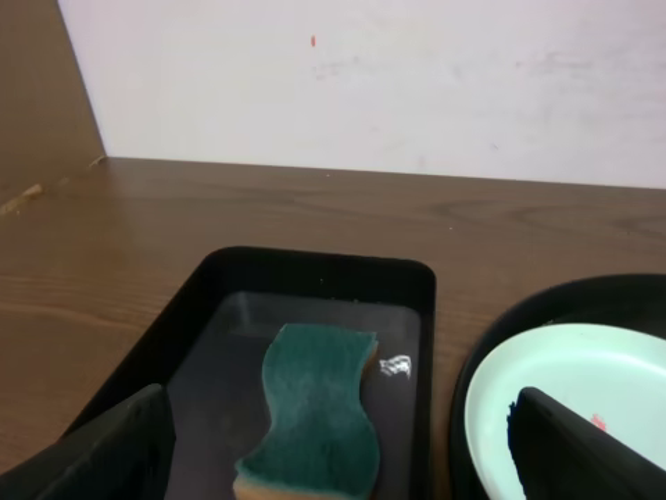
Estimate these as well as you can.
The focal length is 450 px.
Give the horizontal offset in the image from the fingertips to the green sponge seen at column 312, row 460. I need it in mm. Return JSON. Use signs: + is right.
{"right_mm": -14}
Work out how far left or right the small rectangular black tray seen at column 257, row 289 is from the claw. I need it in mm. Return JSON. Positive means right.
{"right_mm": -74}
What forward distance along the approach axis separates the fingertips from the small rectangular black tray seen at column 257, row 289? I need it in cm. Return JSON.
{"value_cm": 27.2}
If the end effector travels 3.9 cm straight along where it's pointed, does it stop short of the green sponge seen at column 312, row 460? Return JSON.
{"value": true}
